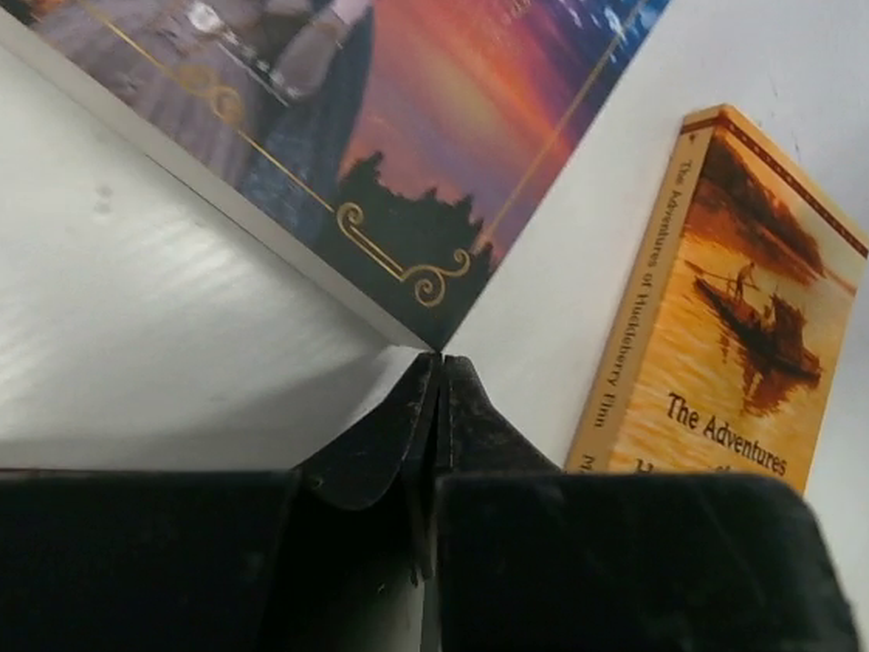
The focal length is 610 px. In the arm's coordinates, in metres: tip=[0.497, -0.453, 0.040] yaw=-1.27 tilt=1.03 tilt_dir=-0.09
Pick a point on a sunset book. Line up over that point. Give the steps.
Sunset book: at (429, 107)
Going straight down, the gripper lands at: (407, 361)
Offset right in the image ≈ -0.009 m (measured in the arm's xy plane; from this camera angle, the point appears right of the landing spot)
Offset up in the image ≈ 0.060 m
Image right, in the arm's axes = (cos(yaw), sin(yaw)) = (cos(-1.27), sin(-1.27)) = (0.296, -0.955)
Image up, in the arm's axes = (-sin(yaw), cos(yaw)) = (0.955, 0.296)
Move = offset right × image right + offset up × image up = -0.009 × (0.296, -0.955) + 0.060 × (0.955, 0.296) = (0.055, 0.026) m
Goal = tip + move = (0.497, -0.453) + (0.055, 0.026) = (0.552, -0.427) m
Length of the move = √(0.055² + 0.026²) = 0.061 m
Already lined up (within 0.02 m)? 0.061 ≥ 0.02, so no
